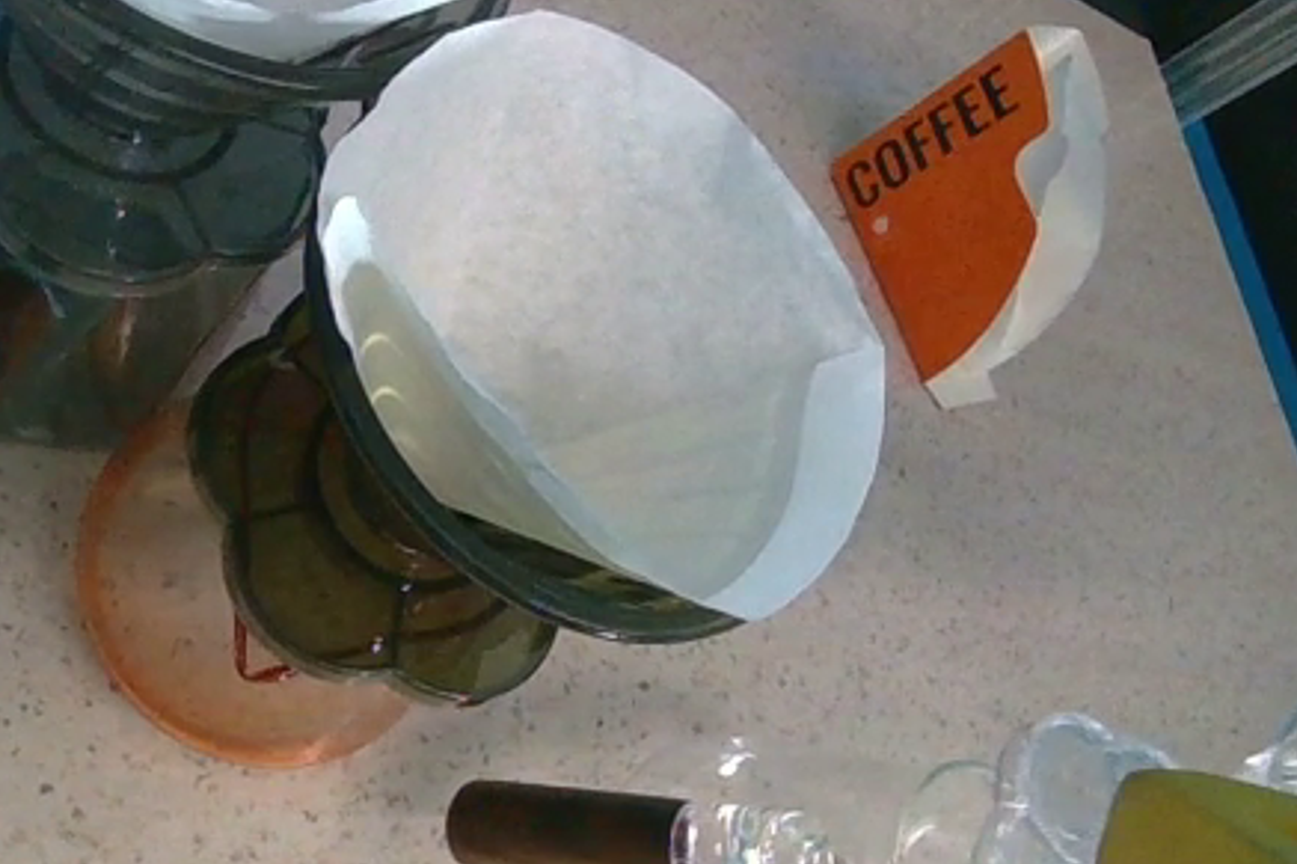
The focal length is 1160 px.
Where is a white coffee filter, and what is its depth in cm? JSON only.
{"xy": [598, 289], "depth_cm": 22.9}
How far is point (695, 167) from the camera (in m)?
0.21
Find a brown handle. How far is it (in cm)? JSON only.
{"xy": [562, 832], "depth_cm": 26.8}
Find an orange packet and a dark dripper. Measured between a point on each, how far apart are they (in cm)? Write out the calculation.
Orange packet: at (954, 197), depth: about 50.2 cm
Dark dripper: at (393, 586), depth: about 23.7 cm
Difference across the image: about 25.3 cm
Depth difference = 50.2 - 23.7 = 26.5 cm
Straight-line distance = sqrt(difference across the image^2 + depth difference^2) = sqrt(25.3^2 + 26.5^2) = 36.6 cm
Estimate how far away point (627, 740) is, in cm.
36.7
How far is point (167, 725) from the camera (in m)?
0.28
